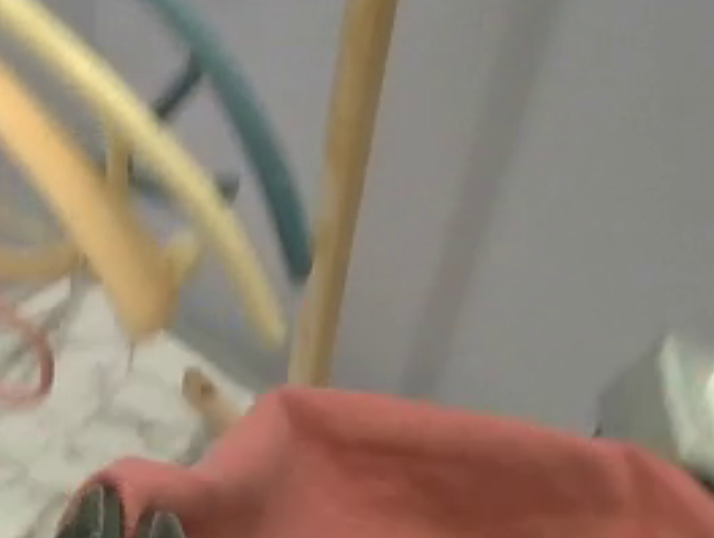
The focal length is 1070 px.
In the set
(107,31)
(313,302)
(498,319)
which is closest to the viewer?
(313,302)

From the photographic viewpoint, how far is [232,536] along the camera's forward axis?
0.518 ft

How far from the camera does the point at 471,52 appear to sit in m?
0.670

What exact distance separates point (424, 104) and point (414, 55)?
0.031 meters

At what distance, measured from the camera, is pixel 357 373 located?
0.836 metres

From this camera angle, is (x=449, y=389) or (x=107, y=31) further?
(x=107, y=31)

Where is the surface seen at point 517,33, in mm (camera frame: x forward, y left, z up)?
(648, -88, 131)

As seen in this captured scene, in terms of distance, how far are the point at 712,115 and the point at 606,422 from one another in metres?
0.369

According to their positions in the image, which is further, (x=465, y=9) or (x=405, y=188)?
(x=405, y=188)

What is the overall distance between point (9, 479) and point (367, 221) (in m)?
0.312

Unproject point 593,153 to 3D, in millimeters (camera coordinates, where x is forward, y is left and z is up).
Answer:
(645, -131, 63)

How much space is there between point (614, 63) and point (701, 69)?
46mm

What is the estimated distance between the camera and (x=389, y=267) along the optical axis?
77.2 centimetres

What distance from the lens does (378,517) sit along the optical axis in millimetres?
176

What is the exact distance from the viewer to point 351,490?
0.571 feet

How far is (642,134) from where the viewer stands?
0.625 metres

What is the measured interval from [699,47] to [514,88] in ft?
0.353

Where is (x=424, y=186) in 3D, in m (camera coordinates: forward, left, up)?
(0.728, -0.042, 0.053)

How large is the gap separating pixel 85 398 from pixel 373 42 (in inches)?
15.72

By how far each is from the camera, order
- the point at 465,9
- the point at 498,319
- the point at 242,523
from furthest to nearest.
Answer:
the point at 498,319, the point at 465,9, the point at 242,523

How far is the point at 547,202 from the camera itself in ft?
2.216

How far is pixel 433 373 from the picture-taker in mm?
785

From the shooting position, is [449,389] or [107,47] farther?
[107,47]
